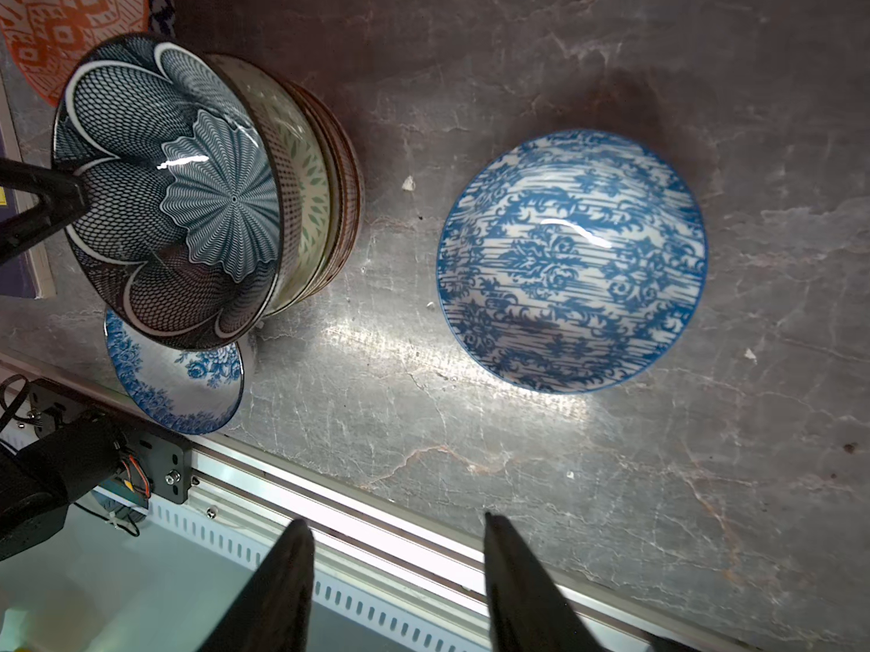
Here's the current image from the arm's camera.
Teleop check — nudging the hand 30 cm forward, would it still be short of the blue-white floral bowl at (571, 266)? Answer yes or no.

No.

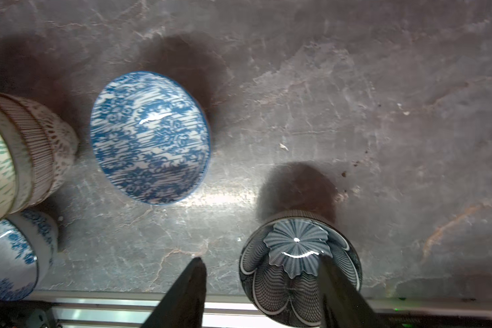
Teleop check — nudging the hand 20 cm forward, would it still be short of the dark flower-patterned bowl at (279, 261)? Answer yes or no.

No.

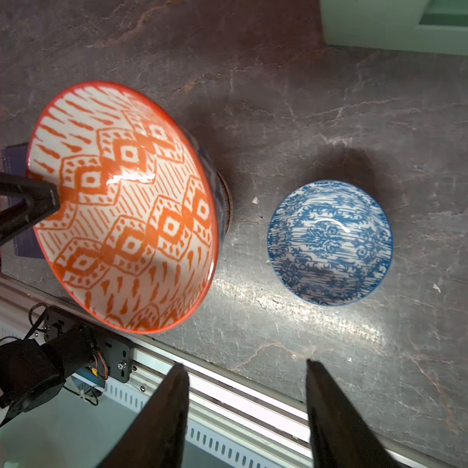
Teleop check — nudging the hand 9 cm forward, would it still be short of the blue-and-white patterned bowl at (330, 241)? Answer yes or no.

Yes.

